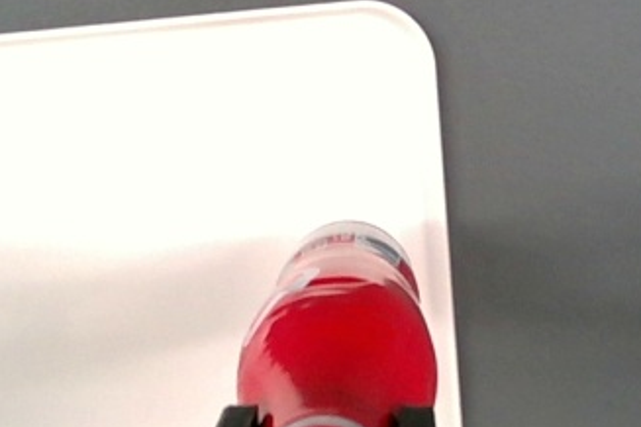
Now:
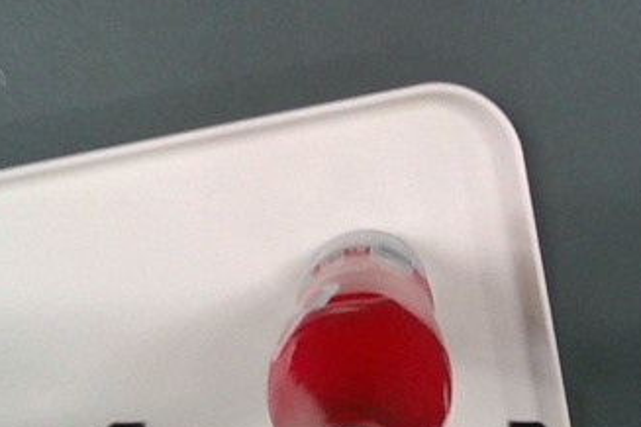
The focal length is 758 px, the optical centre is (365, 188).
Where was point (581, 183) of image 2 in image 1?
[480, 94]
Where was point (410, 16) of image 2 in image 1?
out of view
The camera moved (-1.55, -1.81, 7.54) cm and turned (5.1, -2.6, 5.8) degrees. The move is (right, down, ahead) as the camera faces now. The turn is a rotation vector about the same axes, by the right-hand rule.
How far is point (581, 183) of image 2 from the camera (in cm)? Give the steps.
Match in image 1: (480, 94)
Lens distortion: small
Corrected for the turn = (480, 94) rotated by (-5.1, 2.6, -5.8) degrees = (508, 149)
Parallax in x = 508 - 581 = -73 px
Pixels from centre = 508 - 365 = 143 px
Depth = (focal length * move right - pixels from centre * move ahead) / parallax = (758 * (-1.55) - 143 * 7.54) / (-73) = (-1174.9 - 1078.22) / (-73) = -2253.12 / (-73) = 30.9 cm
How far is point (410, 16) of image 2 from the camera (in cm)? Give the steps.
Match in image 1: out of view, so can't triangulate
Estimated depth ≈ 30.0 cm
